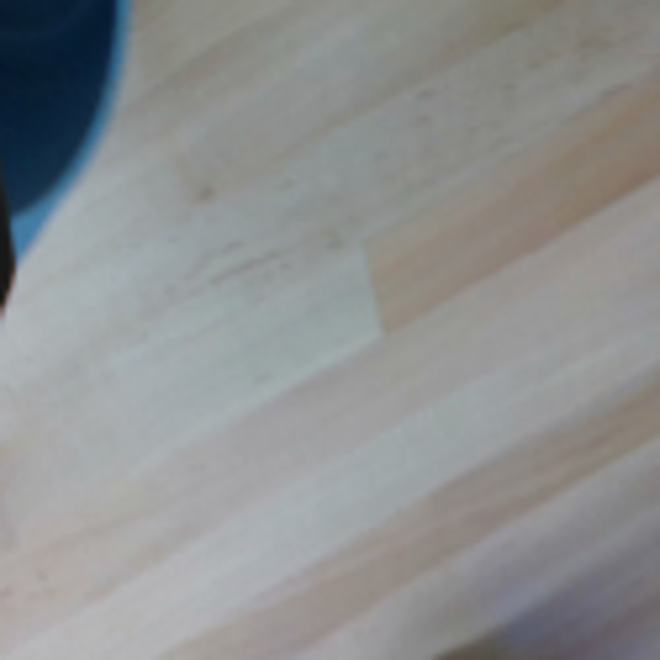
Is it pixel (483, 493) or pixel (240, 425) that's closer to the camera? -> pixel (240, 425)
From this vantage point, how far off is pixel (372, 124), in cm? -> 24
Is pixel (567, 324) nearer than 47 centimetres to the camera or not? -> Yes.
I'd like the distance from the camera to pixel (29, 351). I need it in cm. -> 25
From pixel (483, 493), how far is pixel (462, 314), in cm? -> 8
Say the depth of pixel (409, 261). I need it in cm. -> 27
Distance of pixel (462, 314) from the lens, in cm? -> 28
